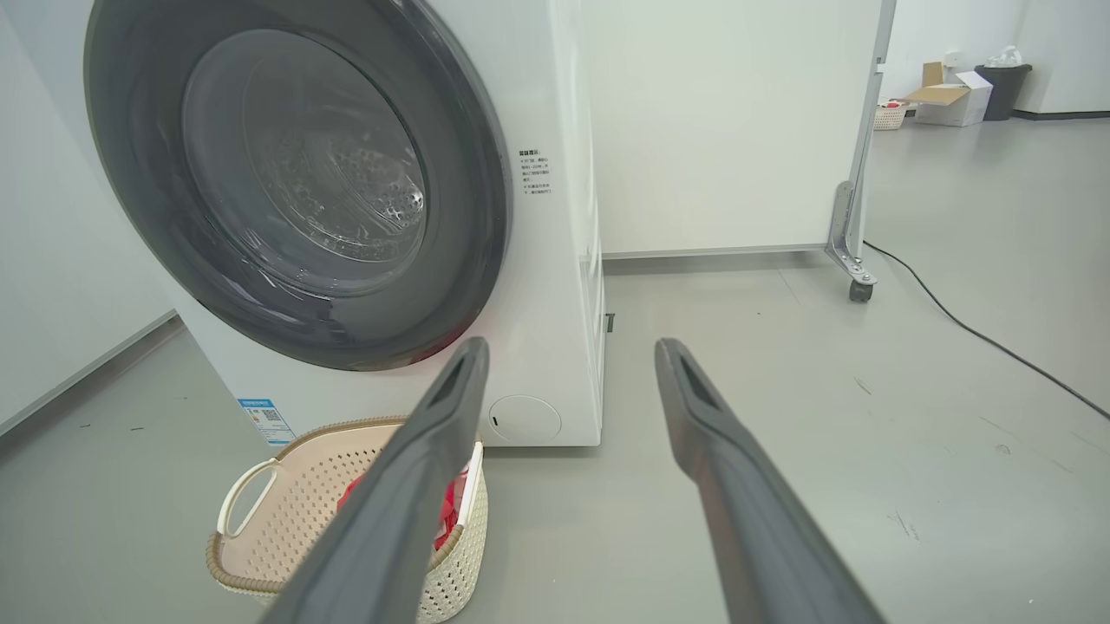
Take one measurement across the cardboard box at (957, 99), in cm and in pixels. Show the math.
Real size ≈ 35.8 cm
Edges: (917, 89), (985, 107)
Apparent size = √((985 − 917)² + (107 − 89)²) = 70 px
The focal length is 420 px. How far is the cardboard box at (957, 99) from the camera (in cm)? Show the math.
Depth = focal length × real size ÷ apparent size = 420 × 35.8 ÷ 70 = 214.8 cm
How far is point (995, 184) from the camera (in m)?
1.446
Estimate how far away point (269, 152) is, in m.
0.500
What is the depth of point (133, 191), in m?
0.471
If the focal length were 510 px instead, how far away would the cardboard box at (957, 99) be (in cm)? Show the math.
Depth = focal length × real size ÷ apparent size = 510 × 35.8 ÷ 70 = 260.8 cm
